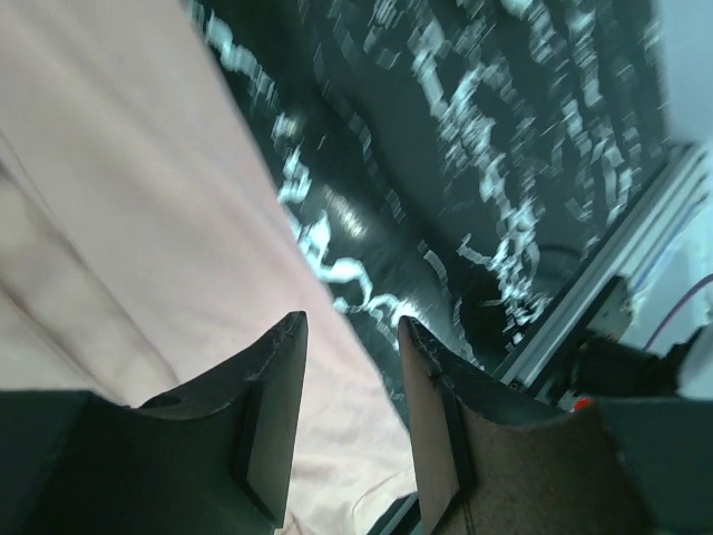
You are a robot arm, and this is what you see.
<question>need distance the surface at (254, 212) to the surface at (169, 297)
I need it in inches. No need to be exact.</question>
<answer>2 inches</answer>
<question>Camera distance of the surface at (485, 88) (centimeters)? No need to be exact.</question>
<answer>29 centimeters</answer>
